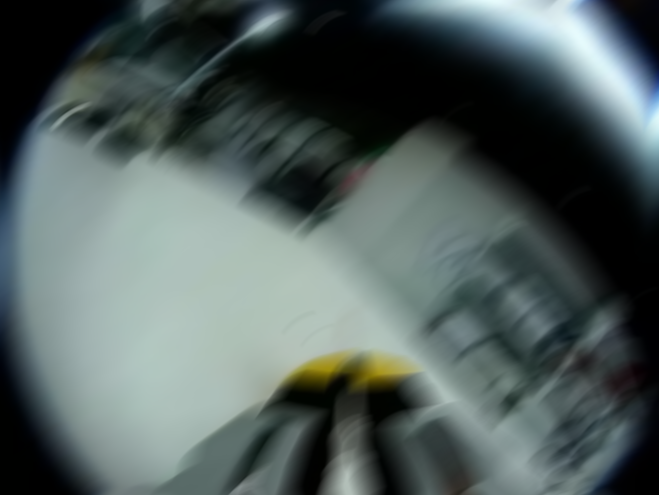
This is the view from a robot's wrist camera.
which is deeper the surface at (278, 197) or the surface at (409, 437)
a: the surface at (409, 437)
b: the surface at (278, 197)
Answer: b
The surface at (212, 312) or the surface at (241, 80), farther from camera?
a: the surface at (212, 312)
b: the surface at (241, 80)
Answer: b
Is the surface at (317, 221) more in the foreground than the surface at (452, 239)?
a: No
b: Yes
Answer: a
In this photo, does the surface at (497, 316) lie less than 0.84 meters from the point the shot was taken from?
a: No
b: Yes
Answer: a
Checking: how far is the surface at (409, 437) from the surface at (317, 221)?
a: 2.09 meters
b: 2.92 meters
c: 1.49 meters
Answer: b
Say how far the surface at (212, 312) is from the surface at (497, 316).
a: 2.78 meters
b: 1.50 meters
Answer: a
